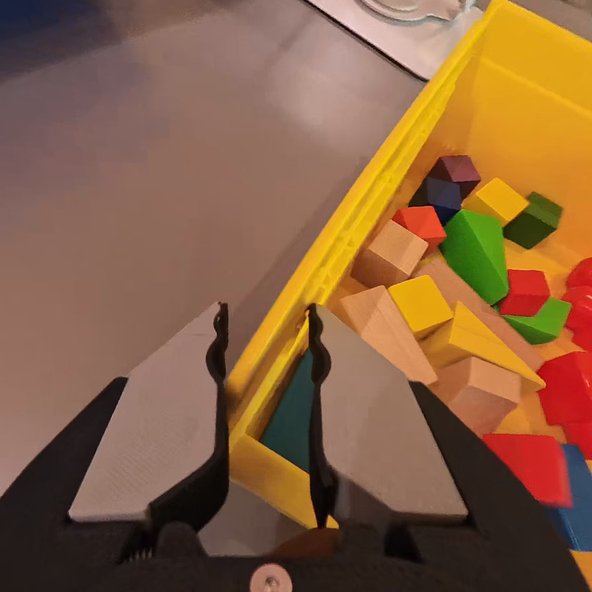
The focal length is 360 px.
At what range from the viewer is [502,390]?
0.185 m

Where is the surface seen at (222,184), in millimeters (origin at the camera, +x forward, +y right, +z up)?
(264, -53, 78)

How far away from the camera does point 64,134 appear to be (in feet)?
0.831

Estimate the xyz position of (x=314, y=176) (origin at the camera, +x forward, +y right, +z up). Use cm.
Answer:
(28.9, 1.2, 8.9)

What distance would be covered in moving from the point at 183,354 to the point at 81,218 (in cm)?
17.6

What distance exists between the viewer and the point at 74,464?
6.4 cm

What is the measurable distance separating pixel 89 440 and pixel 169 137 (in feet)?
0.839

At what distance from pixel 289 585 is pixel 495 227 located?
256 millimetres

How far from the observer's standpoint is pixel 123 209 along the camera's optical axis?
0.770ft

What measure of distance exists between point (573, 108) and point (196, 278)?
25.7 cm

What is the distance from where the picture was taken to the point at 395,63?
1.267 feet

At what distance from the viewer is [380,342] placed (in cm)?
18.3

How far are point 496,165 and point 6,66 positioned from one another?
36.8 cm

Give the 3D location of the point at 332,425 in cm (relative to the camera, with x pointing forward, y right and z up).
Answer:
(7.8, 0.8, -2.9)

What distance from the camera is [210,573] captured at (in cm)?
4.6

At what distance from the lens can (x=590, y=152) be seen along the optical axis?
263 millimetres

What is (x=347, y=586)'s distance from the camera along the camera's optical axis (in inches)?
1.80

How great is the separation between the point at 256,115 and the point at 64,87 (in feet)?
0.470
